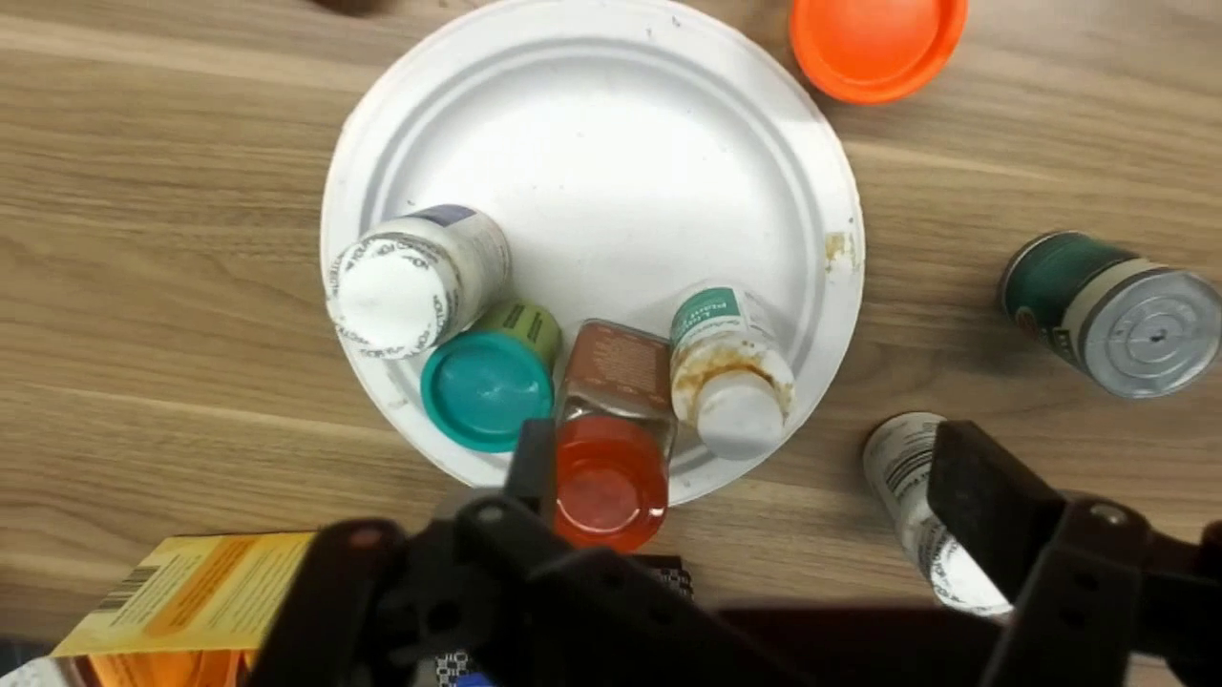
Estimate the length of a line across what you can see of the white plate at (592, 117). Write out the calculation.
Actual size ≈ 19.8 cm
Edge pixels: (369, 91), (862, 266)
Apparent size = √((862 − 369)² + (266 − 91)²) = 523 px
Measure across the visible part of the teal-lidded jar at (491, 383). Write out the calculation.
Actual size ≈ 6.4 cm
Edge pixels: (440, 430), (557, 325)
Apparent size = √((557 − 440)² + (430 − 325)²) = 157 px
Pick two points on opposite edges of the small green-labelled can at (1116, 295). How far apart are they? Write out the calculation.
Actual size ≈ 4.4 cm
Edge pixels: (1087, 374), (1132, 253)
Apparent size = √((1132 − 1087)² + (374 − 253)²) = 129 px
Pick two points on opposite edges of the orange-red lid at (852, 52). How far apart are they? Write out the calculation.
Actual size ≈ 4.8 cm
Edge pixels: (793, 52), (952, 52)
Apparent size = 952 − 793 = 159 px
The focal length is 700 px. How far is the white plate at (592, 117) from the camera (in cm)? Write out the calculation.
Depth = focal length × actual size ÷ apparent size = 700 × 19.8 ÷ 523 = 26.5 cm
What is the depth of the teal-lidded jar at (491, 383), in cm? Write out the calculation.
Depth = focal length × actual size ÷ apparent size = 700 × 6.4 ÷ 157 = 28.5 cm
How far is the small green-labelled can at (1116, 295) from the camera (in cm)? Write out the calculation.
Depth = focal length × actual size ÷ apparent size = 700 × 4.4 ÷ 129 = 23.9 cm
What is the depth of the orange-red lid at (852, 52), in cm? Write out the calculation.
Depth = focal length × actual size ÷ apparent size = 700 × 4.8 ÷ 159 = 21.1 cm
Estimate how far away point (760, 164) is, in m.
0.270
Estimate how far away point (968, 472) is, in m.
0.143
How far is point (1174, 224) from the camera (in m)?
0.279
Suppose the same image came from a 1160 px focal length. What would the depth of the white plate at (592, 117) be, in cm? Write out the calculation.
Depth = focal length × actual size ÷ apparent size = 1160 × 19.8 ÷ 523 = 43.9 cm
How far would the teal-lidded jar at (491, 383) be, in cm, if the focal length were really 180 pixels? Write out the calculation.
Depth = focal length × actual size ÷ apparent size = 180 × 6.4 ÷ 157 = 7.3 cm
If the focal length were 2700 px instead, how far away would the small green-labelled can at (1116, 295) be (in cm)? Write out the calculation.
Depth = focal length × actual size ÷ apparent size = 2700 × 4.4 ÷ 129 = 92.1 cm
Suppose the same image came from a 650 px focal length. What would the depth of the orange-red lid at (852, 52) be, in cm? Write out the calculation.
Depth = focal length × actual size ÷ apparent size = 650 × 4.8 ÷ 159 = 19.6 cm
